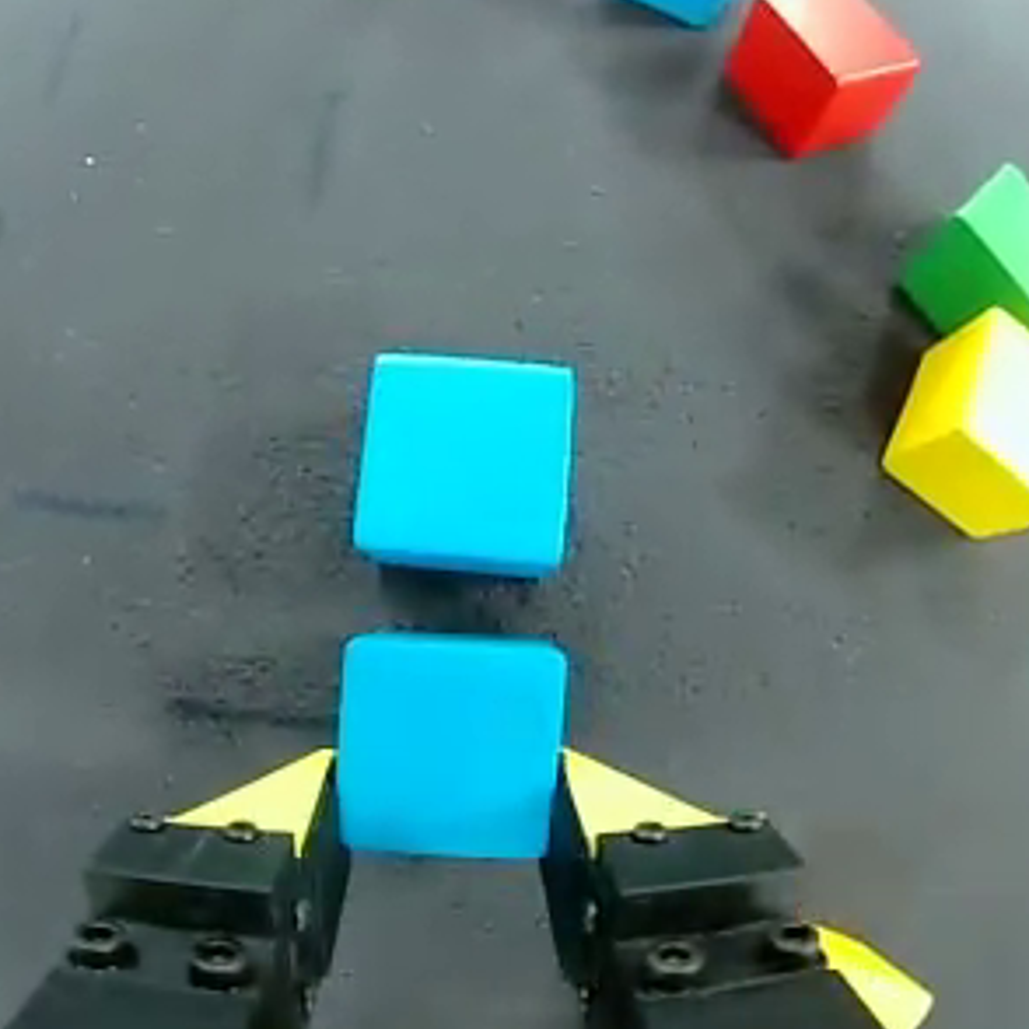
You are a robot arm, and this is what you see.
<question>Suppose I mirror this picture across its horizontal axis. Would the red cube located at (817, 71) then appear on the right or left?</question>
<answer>right</answer>
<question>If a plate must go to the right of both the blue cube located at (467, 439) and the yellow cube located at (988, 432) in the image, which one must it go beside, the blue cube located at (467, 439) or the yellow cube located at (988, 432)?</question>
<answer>the yellow cube</answer>
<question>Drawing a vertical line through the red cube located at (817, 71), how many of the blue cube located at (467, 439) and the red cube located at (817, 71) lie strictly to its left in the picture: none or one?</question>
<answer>one</answer>
